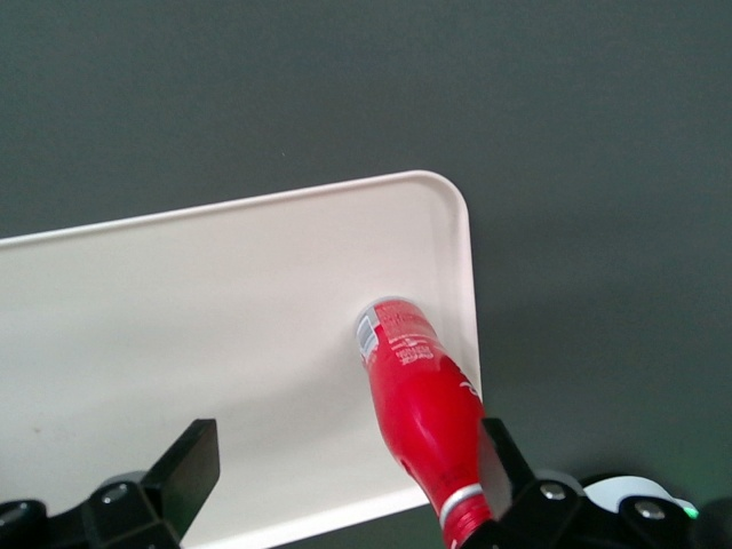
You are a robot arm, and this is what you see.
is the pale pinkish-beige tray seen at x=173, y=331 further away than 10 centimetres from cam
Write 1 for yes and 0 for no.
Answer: 1
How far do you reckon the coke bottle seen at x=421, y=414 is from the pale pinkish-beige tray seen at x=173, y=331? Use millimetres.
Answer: 183 millimetres.
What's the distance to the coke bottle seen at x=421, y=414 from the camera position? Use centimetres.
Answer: 20 centimetres.
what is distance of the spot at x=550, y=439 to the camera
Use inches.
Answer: 15 inches.
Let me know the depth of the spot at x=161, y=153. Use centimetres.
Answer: 26 centimetres.
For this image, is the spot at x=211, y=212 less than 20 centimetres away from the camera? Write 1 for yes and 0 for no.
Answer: 0
